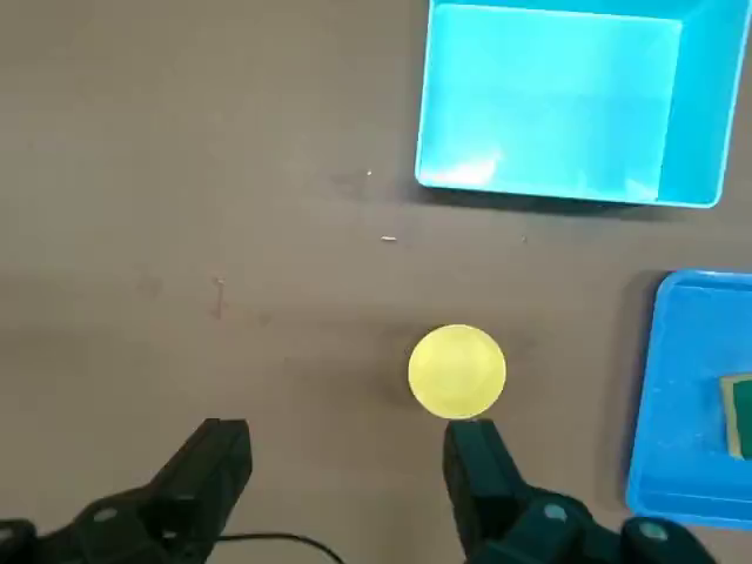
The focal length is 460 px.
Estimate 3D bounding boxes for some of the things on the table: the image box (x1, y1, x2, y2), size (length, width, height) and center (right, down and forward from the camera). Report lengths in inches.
1. yellow round lid: [409, 324, 506, 419]; [4.7, 4.5, 1.4]; [4.0, 4.4, 22.9] in

